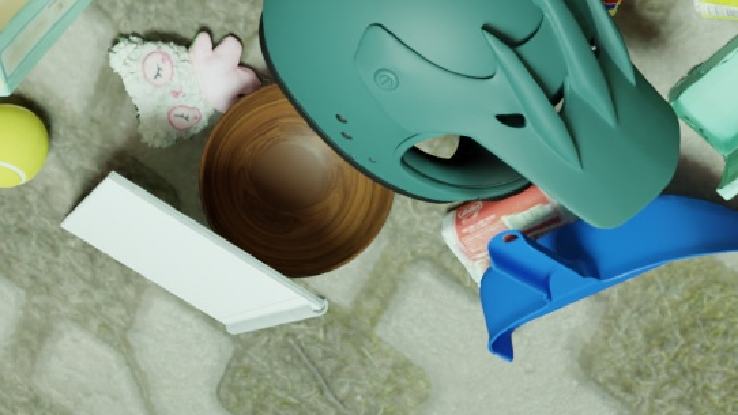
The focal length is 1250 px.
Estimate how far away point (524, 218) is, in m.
0.976
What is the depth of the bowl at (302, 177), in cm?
95.8
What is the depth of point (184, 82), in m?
0.936
